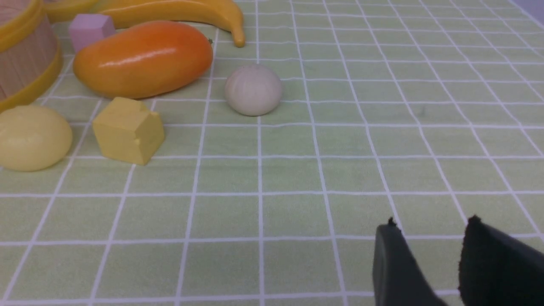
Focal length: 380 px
Operator: How much jaw opening does the off-white bun near <253, 89> require (centimetres)?
Robot: 5.1 cm
Operator: Checking: how far is the off-white bun near <253, 89> from my camera right now (centimetres)?
Robot: 32.5 cm
